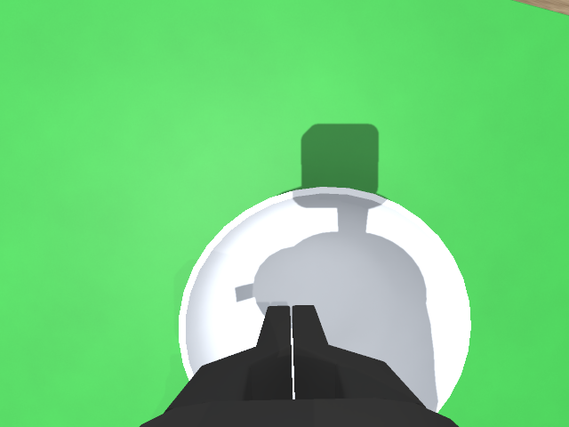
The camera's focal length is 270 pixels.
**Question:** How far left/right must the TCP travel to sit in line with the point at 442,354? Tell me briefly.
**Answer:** About 79 mm right, I think.

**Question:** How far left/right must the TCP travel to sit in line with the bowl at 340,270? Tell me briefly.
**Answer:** About 30 mm right, I think.

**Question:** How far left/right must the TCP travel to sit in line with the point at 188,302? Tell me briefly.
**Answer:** About 49 mm left, I think.

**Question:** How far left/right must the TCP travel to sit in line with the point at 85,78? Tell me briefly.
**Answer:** About 117 mm left, I think.

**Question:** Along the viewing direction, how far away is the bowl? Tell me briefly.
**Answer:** Roughly 164 mm.

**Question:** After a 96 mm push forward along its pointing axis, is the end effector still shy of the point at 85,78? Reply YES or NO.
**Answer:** NO

